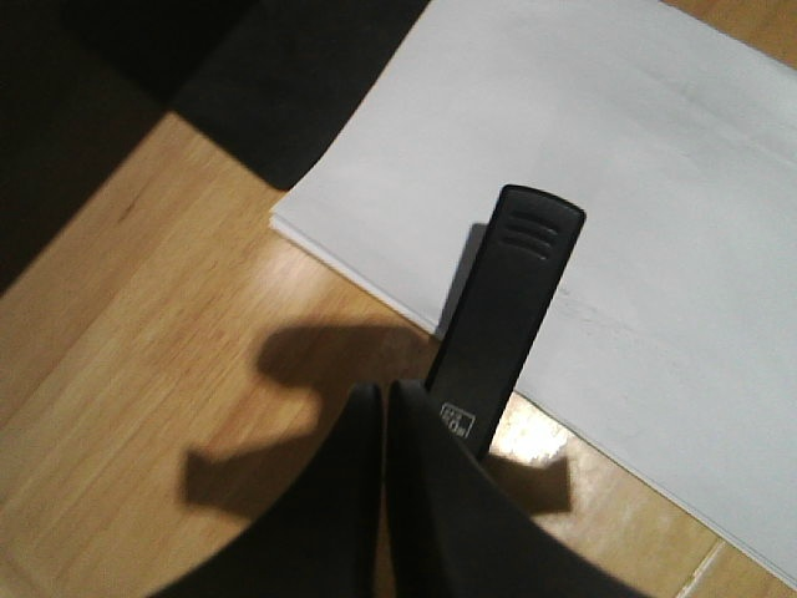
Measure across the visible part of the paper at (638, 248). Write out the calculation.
Actual span ≈ 21.3 cm
Edge pixels: (534, 400), (769, 60)
Span in the image = √((769 − 534)² + (400 − 60)²) = 413 px
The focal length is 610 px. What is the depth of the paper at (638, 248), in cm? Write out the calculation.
Depth = focal length × actual span / span in the image = 610 × 21.3 / 413 = 31.5 cm
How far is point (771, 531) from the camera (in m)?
0.263
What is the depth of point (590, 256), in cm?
29.8
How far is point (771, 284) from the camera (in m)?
0.288
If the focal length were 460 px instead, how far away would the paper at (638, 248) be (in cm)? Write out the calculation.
Depth = focal length × actual span / span in the image = 460 × 21.3 / 413 = 23.7 cm
